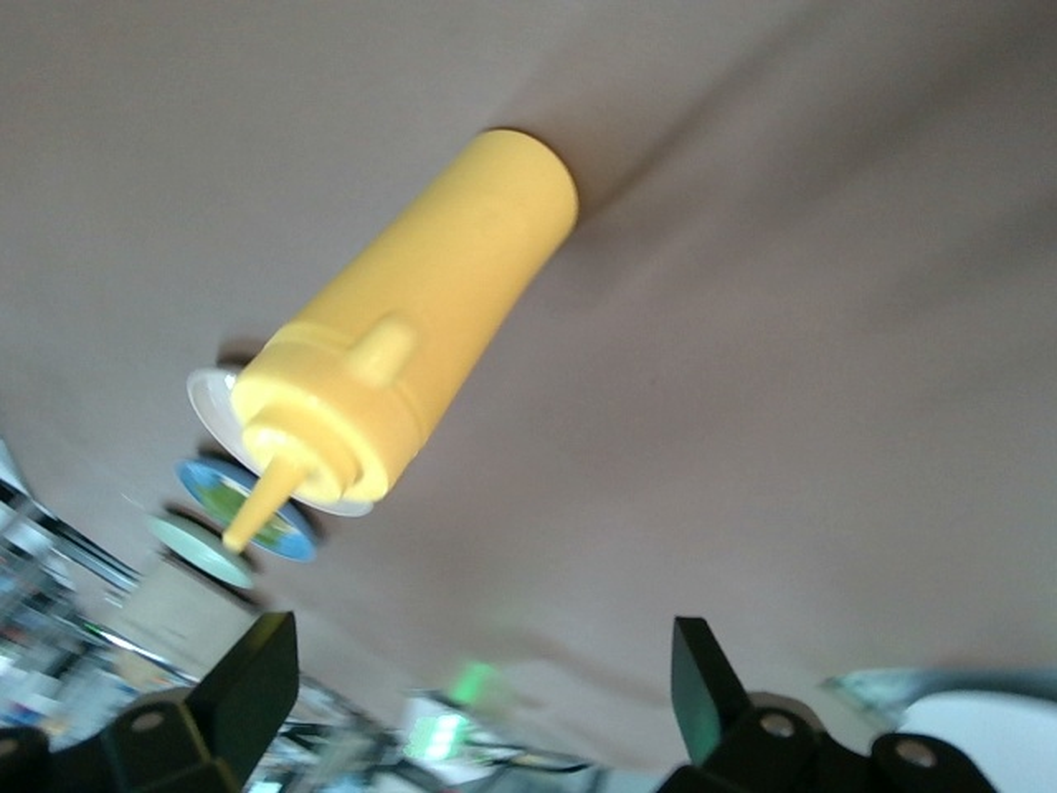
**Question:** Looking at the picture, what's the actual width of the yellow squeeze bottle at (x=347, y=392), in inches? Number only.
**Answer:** 2.3

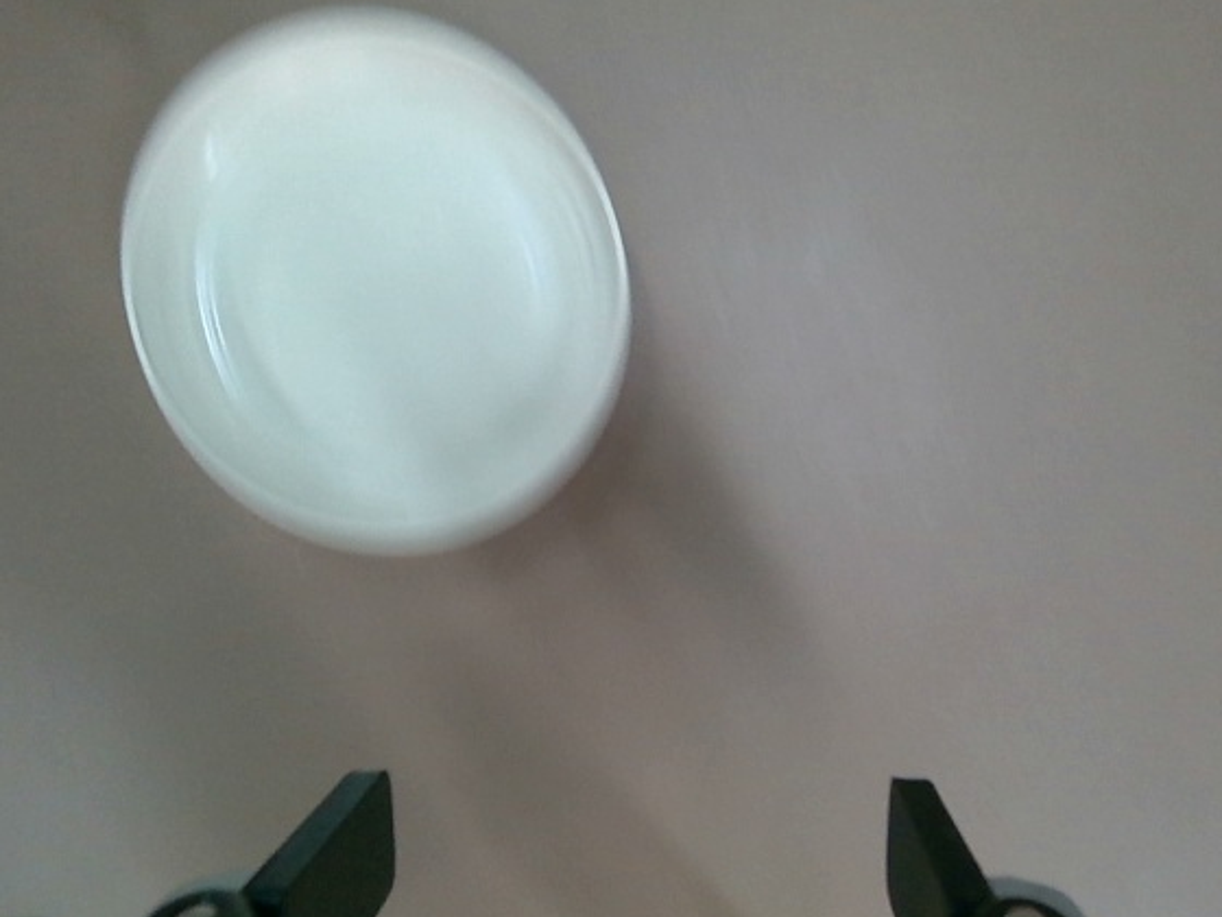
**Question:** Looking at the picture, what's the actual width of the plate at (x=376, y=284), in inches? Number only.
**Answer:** 8.0

